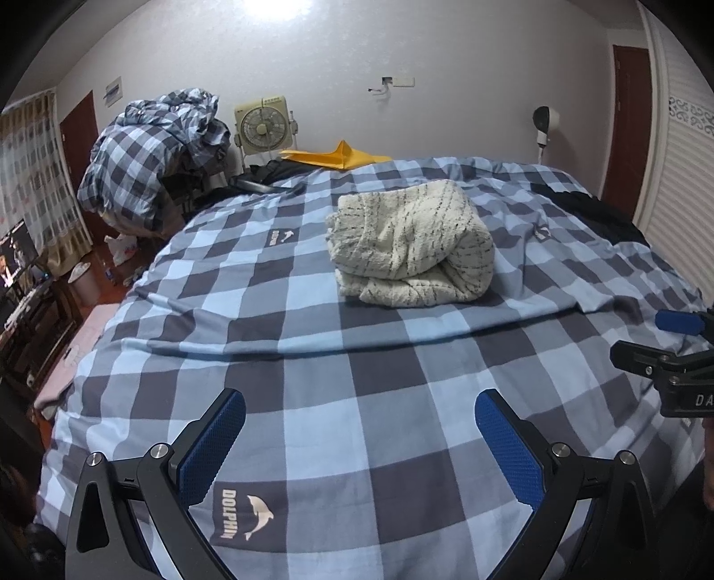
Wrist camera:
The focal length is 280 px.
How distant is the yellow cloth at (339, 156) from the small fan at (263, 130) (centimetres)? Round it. approximately 104 centimetres
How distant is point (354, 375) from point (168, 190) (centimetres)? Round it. approximately 153 centimetres
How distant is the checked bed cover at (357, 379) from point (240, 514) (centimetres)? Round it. approximately 18 centimetres
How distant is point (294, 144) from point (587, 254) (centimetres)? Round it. approximately 178 centimetres
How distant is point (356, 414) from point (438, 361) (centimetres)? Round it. approximately 10 centimetres
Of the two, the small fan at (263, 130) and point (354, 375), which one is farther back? the small fan at (263, 130)
